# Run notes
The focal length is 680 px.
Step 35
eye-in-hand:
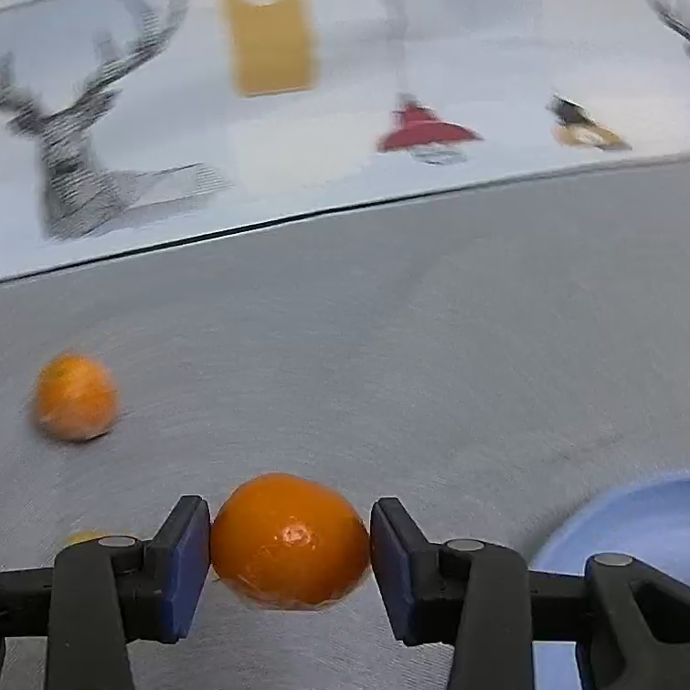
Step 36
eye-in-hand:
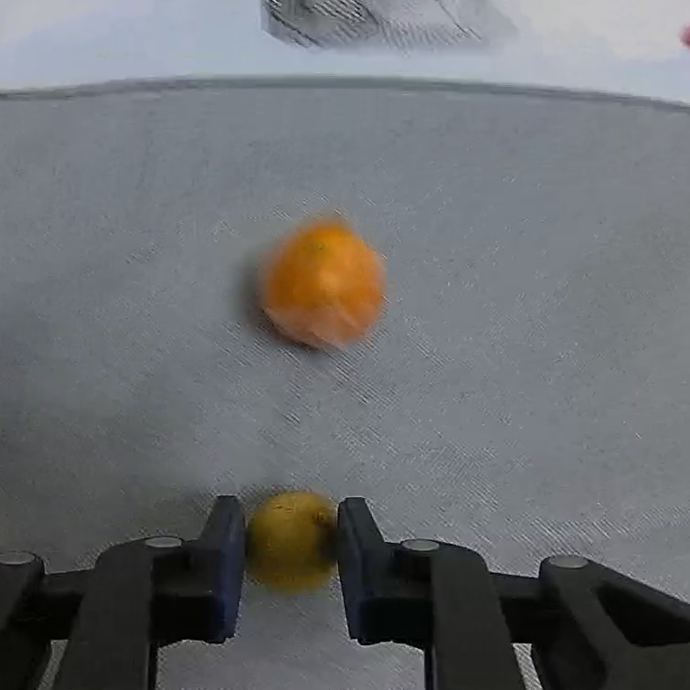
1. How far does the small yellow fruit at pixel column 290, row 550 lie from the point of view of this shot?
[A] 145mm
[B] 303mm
[A]
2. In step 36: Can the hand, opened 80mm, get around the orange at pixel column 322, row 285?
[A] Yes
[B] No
[A]
